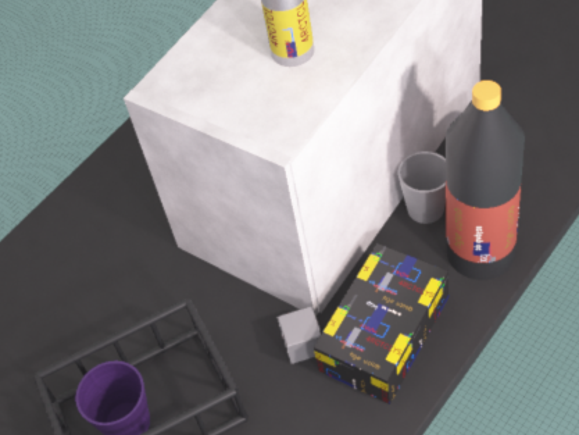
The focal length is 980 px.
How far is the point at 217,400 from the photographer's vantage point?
3.796ft

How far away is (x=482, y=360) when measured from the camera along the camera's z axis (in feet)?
7.088

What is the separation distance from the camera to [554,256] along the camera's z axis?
2.295 meters

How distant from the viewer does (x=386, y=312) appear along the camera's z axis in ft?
4.016

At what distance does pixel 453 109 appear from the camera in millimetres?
1442

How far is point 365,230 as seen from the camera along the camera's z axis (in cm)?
132.9

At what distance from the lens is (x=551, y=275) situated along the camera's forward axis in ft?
7.431

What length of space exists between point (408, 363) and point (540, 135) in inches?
16.63

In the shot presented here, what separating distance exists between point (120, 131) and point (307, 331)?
51.3cm

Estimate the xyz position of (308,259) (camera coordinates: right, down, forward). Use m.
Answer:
(0.023, 0.051, 1.207)

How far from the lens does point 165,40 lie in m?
2.908

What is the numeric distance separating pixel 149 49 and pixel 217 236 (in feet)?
5.631

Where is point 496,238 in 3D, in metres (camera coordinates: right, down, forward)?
(0.254, 0.025, 1.236)

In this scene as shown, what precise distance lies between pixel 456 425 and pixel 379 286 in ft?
3.048

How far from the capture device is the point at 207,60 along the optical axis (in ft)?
3.854

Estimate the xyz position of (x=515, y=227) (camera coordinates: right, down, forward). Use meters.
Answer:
(0.282, 0.011, 1.253)
